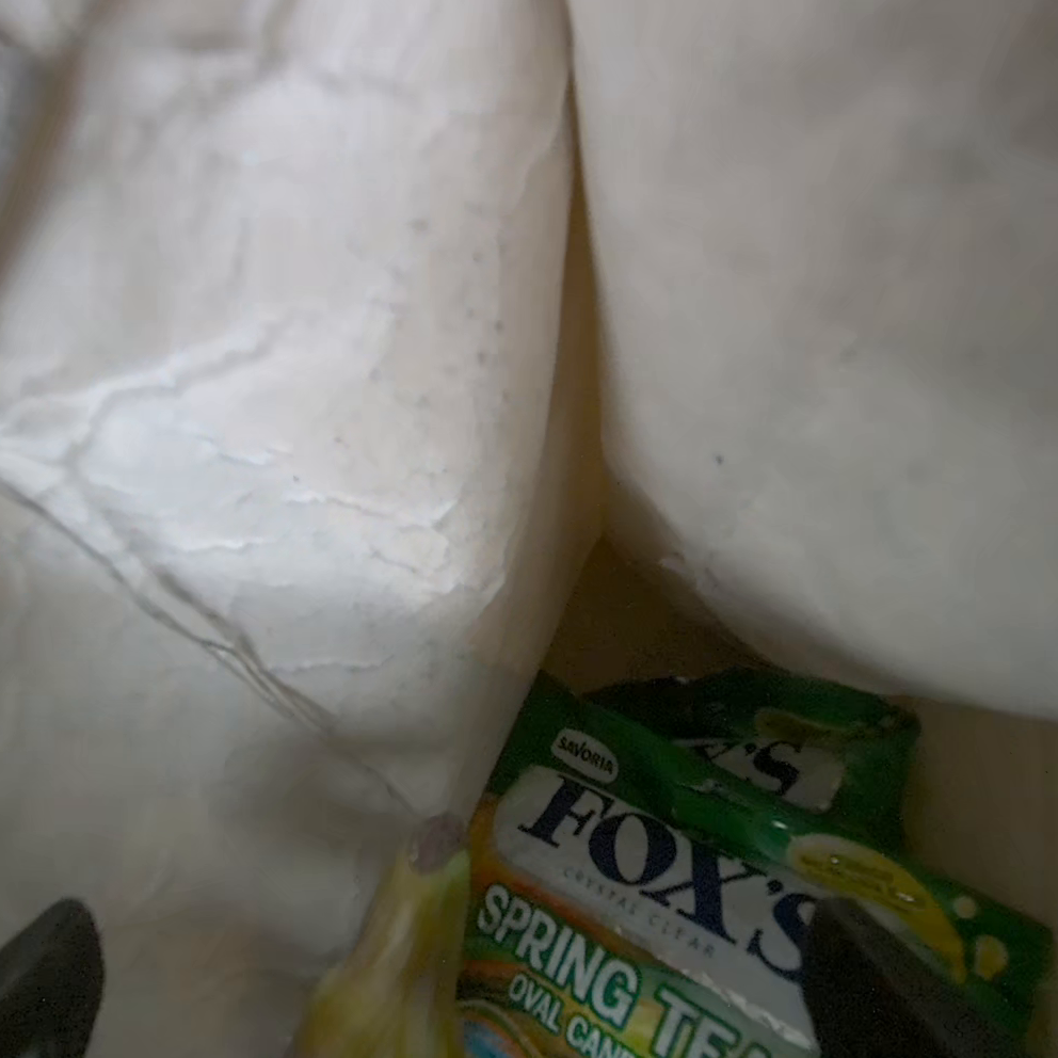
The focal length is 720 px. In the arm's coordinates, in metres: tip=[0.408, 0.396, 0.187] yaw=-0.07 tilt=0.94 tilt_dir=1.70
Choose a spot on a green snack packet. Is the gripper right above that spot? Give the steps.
Green snack packet: at (810, 739)
Where the gripper would land: (536, 926)
Gap right in the image ≈ 0.068 m
Gap up in the image ≈ 0.039 m
Image right, in the arm's axes = (cos(yaw), sin(yaw)) = (cos(-0.07), sin(-0.07)) = (0.998, -0.070)
Image up, in the arm's axes = (-sin(yaw), cos(yaw)) = (0.070, 0.998)
Move = gap right × image right + gap up × image up = 0.068 × (0.998, -0.070) + 0.039 × (0.070, 0.998) = (0.071, 0.034) m
New position = tip + move = (0.408, 0.396) + (0.071, 0.034) = (0.479, 0.430) m
Length of the move = √(0.071² + 0.034²) = 0.079 m
Lined up (within 0.02 m)? 0.079 ≥ 0.02, so no
